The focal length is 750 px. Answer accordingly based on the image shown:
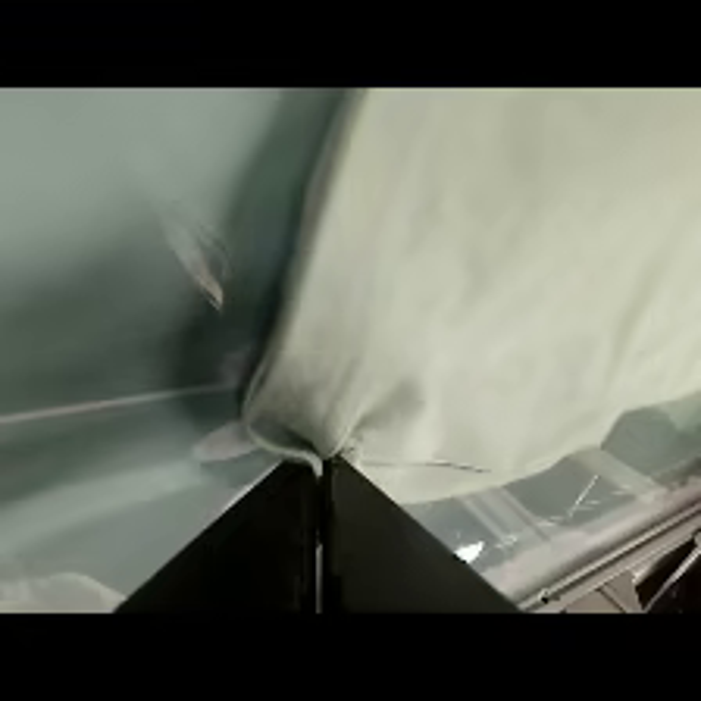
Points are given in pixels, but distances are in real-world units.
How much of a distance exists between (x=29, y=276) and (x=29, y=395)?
0.076ft

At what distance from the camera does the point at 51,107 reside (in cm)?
9.7

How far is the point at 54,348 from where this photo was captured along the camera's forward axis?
0.12 meters

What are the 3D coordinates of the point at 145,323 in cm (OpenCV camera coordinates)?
(-3.1, -0.7, 12.7)

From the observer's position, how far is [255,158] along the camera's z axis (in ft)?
0.39

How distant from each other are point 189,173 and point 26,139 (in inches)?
0.96

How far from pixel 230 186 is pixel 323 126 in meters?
0.02

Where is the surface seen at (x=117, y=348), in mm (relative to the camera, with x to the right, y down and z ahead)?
(-35, -2, 127)

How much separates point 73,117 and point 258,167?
0.102 feet

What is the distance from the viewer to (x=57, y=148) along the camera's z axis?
10.0 cm

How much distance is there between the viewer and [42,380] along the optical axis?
122mm

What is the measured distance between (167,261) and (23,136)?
0.03 meters

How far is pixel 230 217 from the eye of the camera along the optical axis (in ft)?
0.40

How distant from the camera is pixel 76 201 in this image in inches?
4.18

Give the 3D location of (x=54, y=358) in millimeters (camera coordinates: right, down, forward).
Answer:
(-44, -1, 121)

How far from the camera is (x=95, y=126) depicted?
10.1 centimetres

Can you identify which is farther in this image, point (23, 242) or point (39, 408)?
point (39, 408)

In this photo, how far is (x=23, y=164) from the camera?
0.10m
